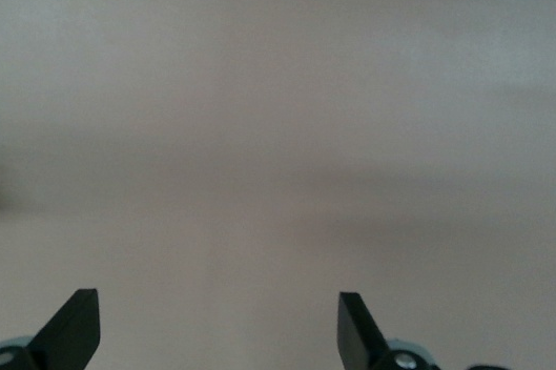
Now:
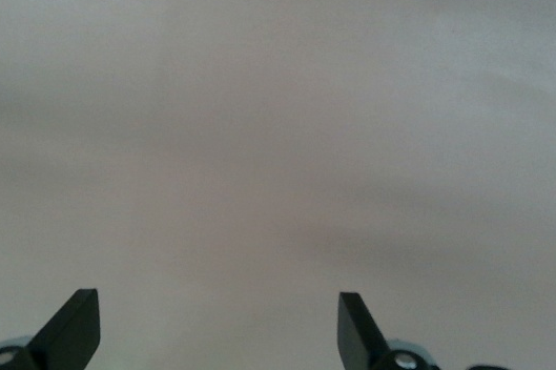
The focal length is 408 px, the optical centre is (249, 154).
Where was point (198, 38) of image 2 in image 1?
[250, 93]
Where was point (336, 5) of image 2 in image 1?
[367, 48]
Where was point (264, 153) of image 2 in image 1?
[321, 185]
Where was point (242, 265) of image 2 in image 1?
[313, 288]
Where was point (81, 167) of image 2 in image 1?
[158, 222]
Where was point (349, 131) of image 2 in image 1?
[393, 154]
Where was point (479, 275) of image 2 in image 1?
[526, 264]
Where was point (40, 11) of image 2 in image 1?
[108, 89]
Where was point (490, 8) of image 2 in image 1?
[499, 31]
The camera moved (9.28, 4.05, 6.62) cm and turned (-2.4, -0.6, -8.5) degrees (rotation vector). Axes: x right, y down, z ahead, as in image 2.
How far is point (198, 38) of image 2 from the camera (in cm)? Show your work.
In image 1: (250, 93)
Lens distortion: small
With the camera's turn undone = (250, 93) rotated by (2.4, 0.6, 8.5) degrees = (265, 77)
Disparity in x = 265 - 198 = 67 px
Pixels from centre = 265 - 249 = 16 px
Depth = (focal length * move right - pixels from centre * move ahead) / disparity = (408 * 9.28 - 16 * 6.62) / 67 = (3786.24 - 105.92) / 67 = 3680.32 / 67 = 54.9 cm
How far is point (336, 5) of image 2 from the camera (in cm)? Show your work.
In image 1: (367, 48)
Lens distortion: small
With the camera's turn undone = (367, 48) rotated by (2.4, 0.6, 8.5) degrees = (389, 49)
Disparity in x = 389 - 336 = 53 px
Pixels from centre = 389 - 249 = 140 px
Depth = (focal length * move right - pixels from centre * move ahead) / disparity = (408 * 9.28 - 140 * 6.62) / 53 = (3786.24 - 926.8) / 53 = 2859.44 / 53 = 54.0 cm
